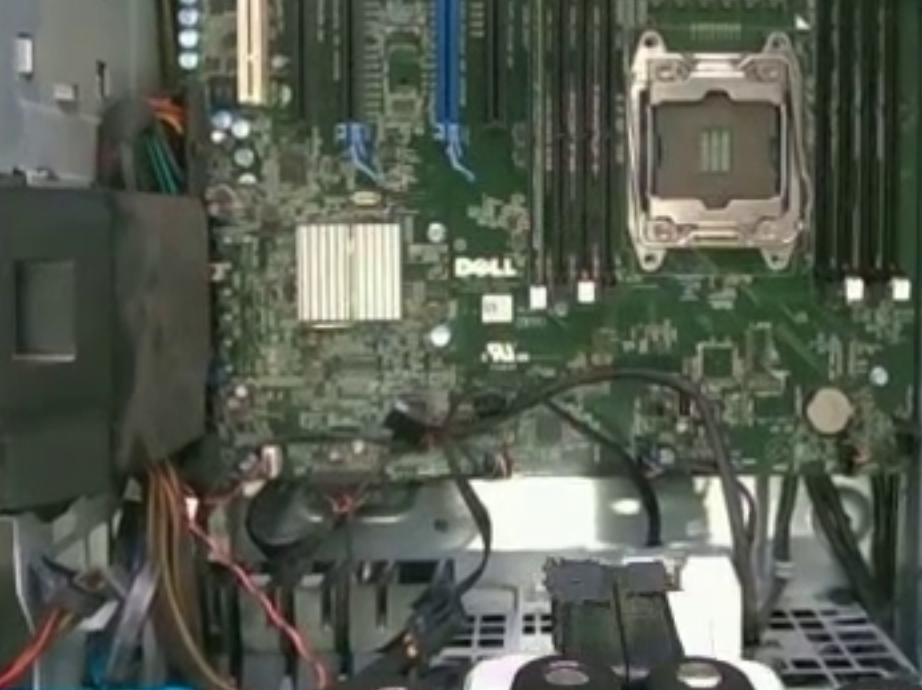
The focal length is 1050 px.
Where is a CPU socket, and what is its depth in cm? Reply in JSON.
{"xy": [718, 177], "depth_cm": 46.5}
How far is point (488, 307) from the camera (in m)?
0.465
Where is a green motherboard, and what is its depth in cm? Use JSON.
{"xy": [446, 150], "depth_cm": 46.1}
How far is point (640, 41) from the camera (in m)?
0.463
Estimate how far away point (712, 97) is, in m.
0.461
